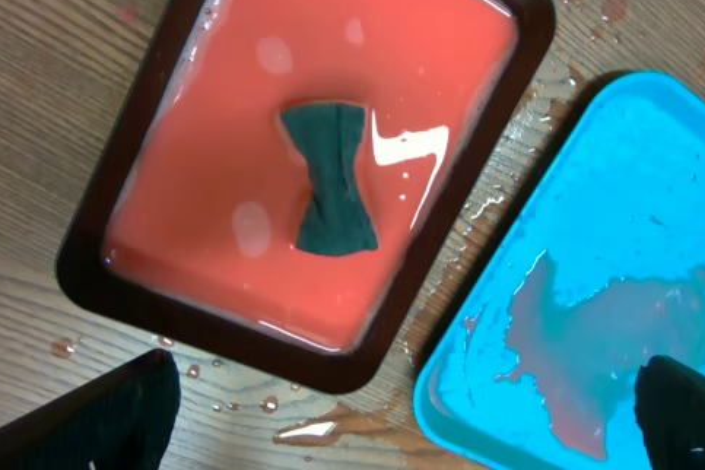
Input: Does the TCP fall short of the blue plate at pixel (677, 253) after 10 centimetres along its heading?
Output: Yes.
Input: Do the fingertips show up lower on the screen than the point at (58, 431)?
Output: No.
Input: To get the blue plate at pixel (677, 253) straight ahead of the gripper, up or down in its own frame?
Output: down
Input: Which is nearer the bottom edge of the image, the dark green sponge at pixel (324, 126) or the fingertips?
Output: The fingertips.
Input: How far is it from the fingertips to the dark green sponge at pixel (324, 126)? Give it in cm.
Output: 19.2
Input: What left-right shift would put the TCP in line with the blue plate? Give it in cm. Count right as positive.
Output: 20.6
